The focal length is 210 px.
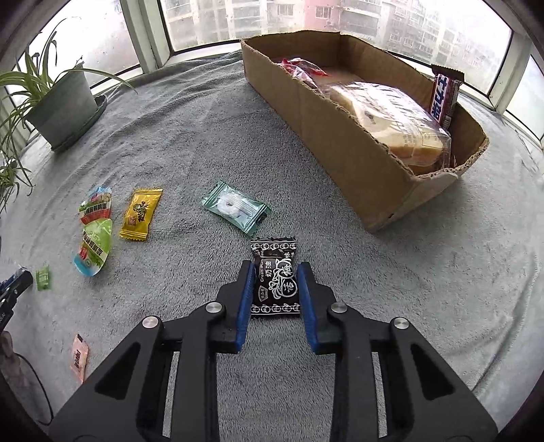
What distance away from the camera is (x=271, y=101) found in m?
0.192

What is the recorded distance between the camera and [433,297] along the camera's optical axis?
109 mm

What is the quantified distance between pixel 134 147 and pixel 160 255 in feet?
0.461

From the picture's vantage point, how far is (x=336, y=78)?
23.5cm

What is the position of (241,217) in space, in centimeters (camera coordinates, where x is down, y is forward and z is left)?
(0.2, 14.0, 2.1)

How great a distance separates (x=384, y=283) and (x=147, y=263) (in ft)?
0.535

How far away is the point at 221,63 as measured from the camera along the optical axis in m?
0.276

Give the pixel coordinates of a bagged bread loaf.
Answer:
(390, 115)

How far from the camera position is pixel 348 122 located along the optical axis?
0.101 meters

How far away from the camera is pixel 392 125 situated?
12.1 cm

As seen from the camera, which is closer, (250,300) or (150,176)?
(250,300)

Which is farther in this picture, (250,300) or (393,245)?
(393,245)

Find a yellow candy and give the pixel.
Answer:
(140,215)

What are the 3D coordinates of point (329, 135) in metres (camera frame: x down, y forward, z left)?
(-0.051, 0.126, -0.037)

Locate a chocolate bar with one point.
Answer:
(445, 93)

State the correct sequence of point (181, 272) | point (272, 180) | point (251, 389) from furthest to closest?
point (272, 180) → point (181, 272) → point (251, 389)

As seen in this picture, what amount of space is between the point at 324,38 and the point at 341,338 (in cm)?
34.2

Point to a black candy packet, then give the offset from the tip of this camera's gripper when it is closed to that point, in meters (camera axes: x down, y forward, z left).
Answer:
[274,275], offset (-0.001, -0.012, 0.000)

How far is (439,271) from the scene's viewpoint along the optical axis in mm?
117

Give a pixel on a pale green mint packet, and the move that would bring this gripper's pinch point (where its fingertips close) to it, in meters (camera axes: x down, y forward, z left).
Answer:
(236,207), offset (-0.042, 0.015, 0.027)

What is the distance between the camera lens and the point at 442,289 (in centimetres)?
11.1

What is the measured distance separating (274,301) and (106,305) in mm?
131
